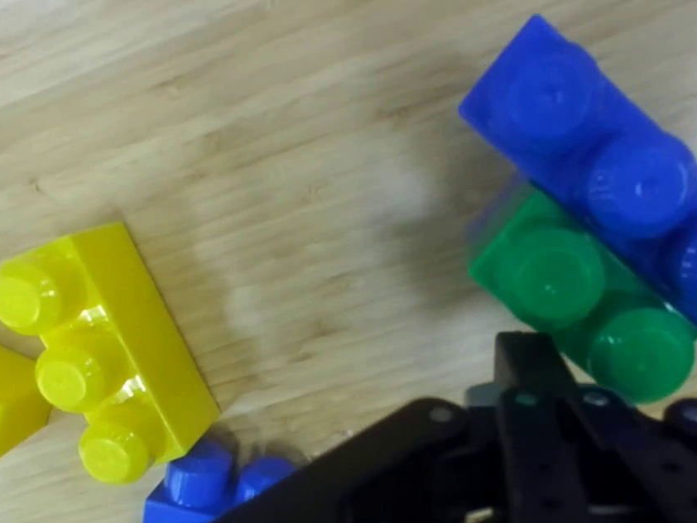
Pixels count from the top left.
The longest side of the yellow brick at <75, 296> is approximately 4 inches.
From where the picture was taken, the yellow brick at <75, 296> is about 9 inches away.
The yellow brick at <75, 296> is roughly 2 inches across.
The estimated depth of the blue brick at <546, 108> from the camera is 6 inches.
